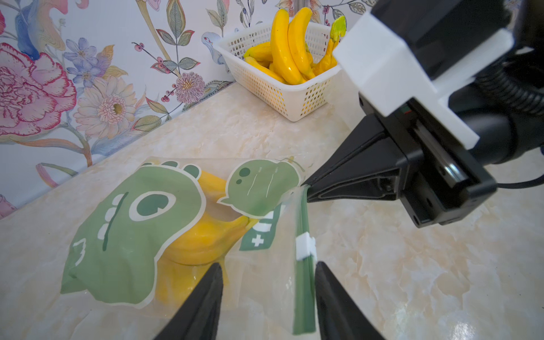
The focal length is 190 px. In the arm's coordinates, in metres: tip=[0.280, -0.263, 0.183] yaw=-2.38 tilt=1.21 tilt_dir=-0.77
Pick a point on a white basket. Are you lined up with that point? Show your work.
White basket: at (293, 99)
Where the gripper would land if it went straight down: (284, 316)
Offset right in the picture ≈ 0.039 m
Offset up in the picture ≈ 0.309 m
Picture right, in the arm's axes = (cos(yaw), sin(yaw)) = (cos(-2.38), sin(-2.38)) = (-0.724, -0.690)
Picture up, in the arm's axes = (-sin(yaw), cos(yaw)) = (0.690, -0.724)
Move = offset right × picture right + offset up × picture up = 0.039 × (-0.724, -0.690) + 0.309 × (0.690, -0.724) = (0.185, -0.251) m
Target = tip + move = (0.280, -0.263) + (0.185, -0.251) = (0.465, -0.514) m
Length of the move = √(0.185² + (-0.251)²) = 0.312 m
Lined up (within 0.02 m)? 0.312 ≥ 0.02, so no
